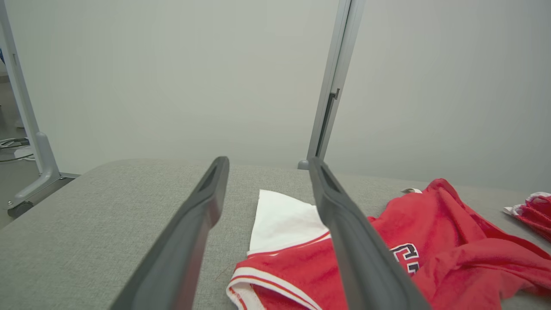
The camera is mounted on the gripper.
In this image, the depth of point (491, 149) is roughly 73.7 centimetres.
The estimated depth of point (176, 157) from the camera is 78.2 centimetres.
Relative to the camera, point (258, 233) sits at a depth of 25.8 centimetres.
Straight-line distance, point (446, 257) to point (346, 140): 54.9 centimetres.
